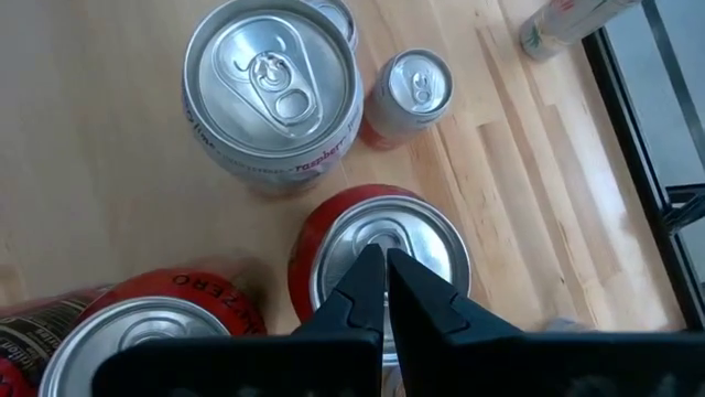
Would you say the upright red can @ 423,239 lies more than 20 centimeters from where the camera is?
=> No
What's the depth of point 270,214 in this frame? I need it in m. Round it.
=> 0.23 meters
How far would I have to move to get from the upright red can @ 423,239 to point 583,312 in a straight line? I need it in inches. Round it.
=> 16 inches
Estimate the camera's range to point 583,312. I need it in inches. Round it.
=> 17 inches
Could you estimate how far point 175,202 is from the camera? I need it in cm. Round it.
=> 22 centimeters
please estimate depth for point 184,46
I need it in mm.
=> 226 millimeters
